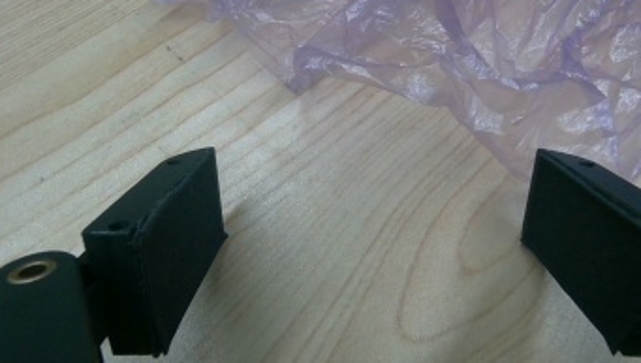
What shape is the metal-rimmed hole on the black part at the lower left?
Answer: Round, like a ring
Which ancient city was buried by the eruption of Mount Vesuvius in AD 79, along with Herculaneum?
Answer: Pompeii
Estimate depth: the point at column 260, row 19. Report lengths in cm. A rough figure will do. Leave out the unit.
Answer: 14
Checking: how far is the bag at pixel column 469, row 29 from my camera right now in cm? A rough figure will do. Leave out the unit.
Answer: 12
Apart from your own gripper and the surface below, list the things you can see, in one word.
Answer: Plastic
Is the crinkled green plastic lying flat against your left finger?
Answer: No, the plastic is purple and at the top.
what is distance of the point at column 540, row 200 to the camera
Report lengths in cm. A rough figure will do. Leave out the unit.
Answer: 8
